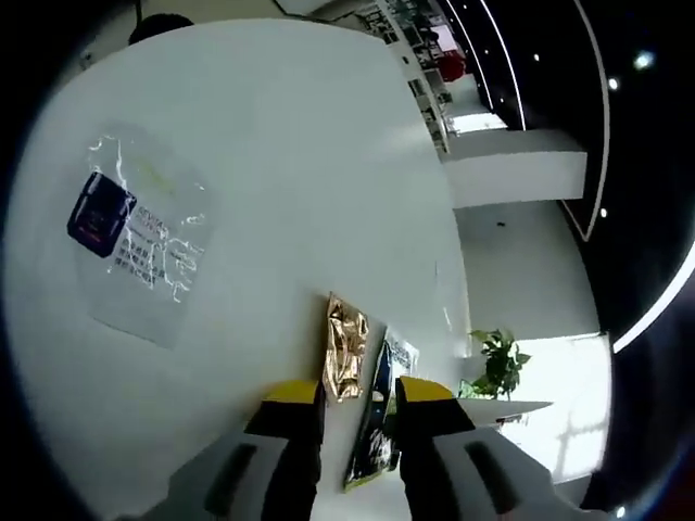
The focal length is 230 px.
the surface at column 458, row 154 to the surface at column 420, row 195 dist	226.5 cm
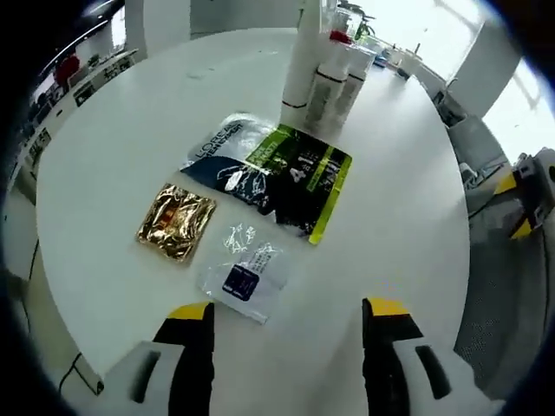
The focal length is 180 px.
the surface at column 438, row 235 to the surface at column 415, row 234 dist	5.1 cm
